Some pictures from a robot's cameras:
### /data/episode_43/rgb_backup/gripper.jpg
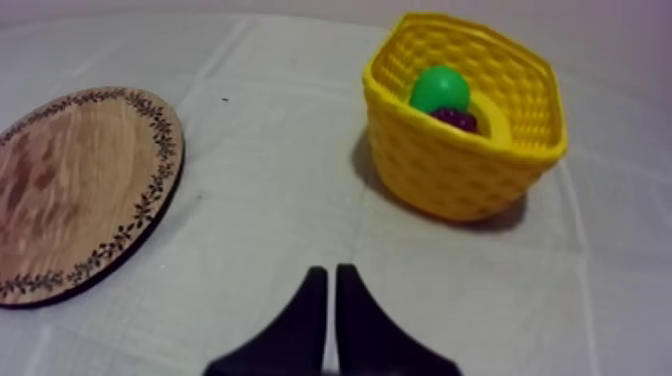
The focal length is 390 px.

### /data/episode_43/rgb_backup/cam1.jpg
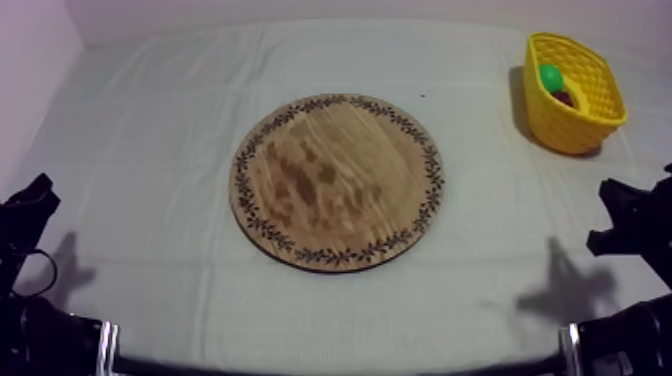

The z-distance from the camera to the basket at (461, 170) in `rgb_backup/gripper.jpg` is 11 in.
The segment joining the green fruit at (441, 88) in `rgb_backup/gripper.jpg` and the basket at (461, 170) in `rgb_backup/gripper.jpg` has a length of 5 in.
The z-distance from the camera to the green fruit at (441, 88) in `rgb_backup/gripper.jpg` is 15 in.
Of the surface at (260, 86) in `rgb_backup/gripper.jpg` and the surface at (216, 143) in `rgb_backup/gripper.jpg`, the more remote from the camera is the surface at (260, 86) in `rgb_backup/gripper.jpg`.
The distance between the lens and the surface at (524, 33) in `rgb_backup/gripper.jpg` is 22 in.
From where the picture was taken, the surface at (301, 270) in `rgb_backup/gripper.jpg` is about 11 in away.
